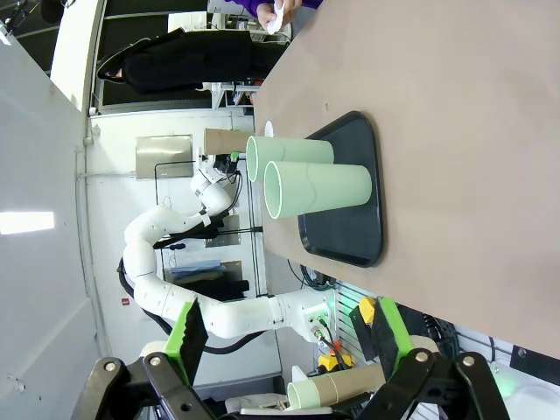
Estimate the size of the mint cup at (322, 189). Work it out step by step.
True size ~ 17.2 cm
Edges: (264, 189), (371, 189)
Size in pixels = 371 - 264 = 107 px
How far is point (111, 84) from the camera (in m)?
3.830
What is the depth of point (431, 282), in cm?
38.0
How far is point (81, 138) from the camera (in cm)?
351.0
